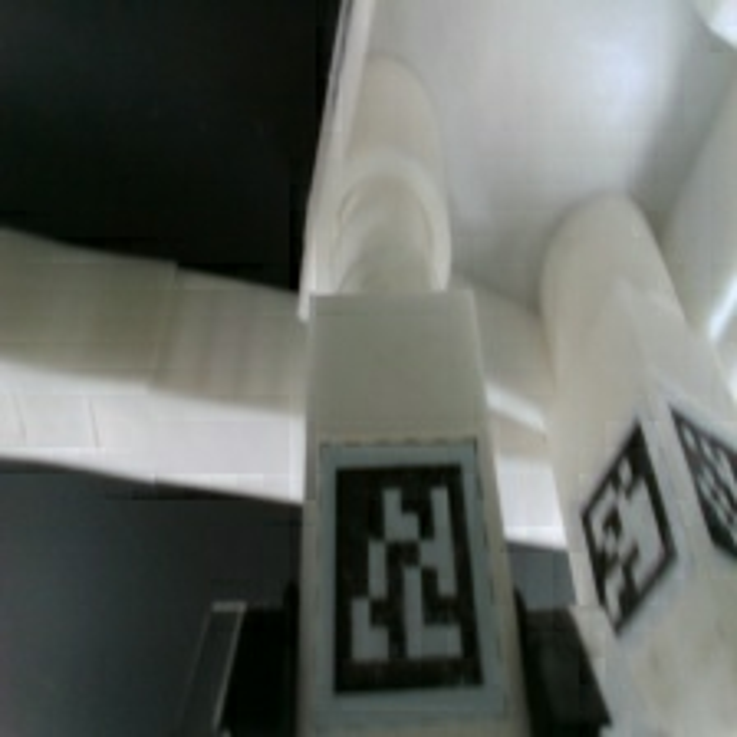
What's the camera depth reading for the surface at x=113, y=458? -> Roughly 14.6 centimetres.
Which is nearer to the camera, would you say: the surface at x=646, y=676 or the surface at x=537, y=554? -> The surface at x=646, y=676.
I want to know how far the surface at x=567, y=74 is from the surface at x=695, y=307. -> Roughly 4.9 centimetres.
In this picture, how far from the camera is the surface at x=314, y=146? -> Roughly 14.3 centimetres.
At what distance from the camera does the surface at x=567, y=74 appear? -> Roughly 13.5 centimetres.
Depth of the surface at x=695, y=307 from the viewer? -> Roughly 13.9 centimetres.
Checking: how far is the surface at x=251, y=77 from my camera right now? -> Roughly 13.6 centimetres.
